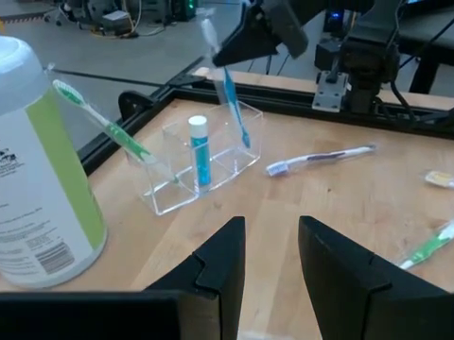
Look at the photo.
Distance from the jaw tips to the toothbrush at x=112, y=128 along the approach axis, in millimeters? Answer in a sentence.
The toothbrush at x=112, y=128 lies ahead of the gripper tips, along the gripper axis, by 233 millimeters.
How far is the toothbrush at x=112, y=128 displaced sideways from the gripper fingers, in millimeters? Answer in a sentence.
The left-right offset of the toothbrush at x=112, y=128 with respect to the end effector is 153 millimeters left.
